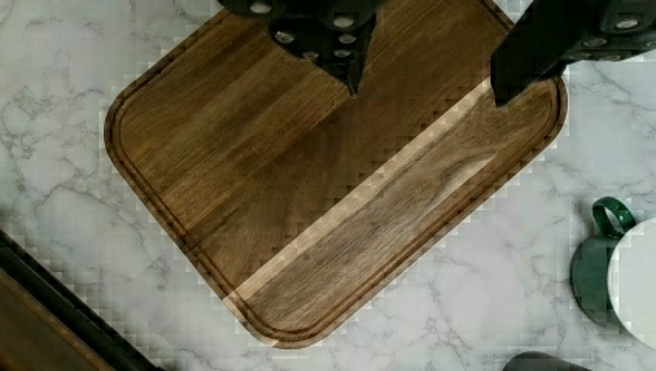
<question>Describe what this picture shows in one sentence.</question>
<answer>A wooden cutting board with a pale stripe lies on a white marble-patterned surface beneath two black gripper fingers, with part of a green mug at the right and a dark-edged brown object at the lower left.</answer>
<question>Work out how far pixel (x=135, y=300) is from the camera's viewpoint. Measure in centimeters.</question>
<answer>46.8 cm</answer>
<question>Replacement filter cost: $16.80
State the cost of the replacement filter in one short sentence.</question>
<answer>The replacement filter costs $16.80.</answer>
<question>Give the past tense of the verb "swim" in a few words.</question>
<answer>The past tense is "swam".</answer>
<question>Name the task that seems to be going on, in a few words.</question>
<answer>Possibly reaching for a cutting board</answer>
